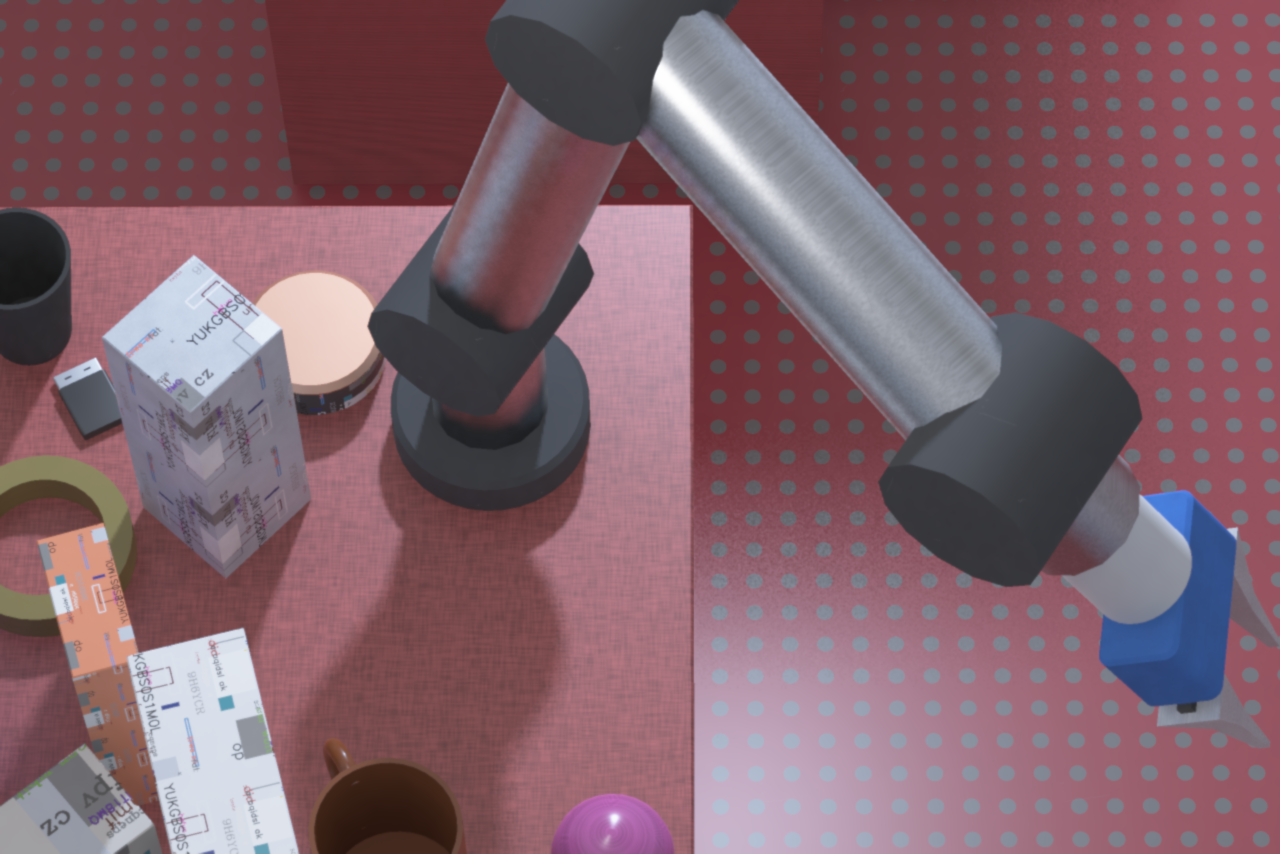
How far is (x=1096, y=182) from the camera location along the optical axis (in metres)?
3.801

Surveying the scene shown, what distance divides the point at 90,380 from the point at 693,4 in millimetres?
668

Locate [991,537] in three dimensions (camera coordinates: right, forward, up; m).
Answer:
(0.168, 2.155, -0.053)

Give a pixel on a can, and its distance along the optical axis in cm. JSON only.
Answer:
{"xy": [325, 338], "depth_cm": 269.8}

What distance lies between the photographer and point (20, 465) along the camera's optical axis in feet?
8.771

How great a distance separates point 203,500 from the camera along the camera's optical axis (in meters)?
2.581

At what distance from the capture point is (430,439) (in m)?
2.666

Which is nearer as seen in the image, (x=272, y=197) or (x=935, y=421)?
(x=935, y=421)

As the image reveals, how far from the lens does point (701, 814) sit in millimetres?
3536

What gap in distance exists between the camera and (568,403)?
267.6cm

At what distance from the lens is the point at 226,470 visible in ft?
8.416

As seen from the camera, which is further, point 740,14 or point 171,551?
point 740,14

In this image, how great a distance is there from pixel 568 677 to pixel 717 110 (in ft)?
1.824

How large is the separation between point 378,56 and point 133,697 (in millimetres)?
1242

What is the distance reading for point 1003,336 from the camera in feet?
7.130

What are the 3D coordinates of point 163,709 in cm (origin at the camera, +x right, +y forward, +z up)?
(-24.4, 231.3, -14.5)

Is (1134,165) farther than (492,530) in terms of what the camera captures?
Yes

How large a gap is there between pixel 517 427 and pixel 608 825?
265 millimetres
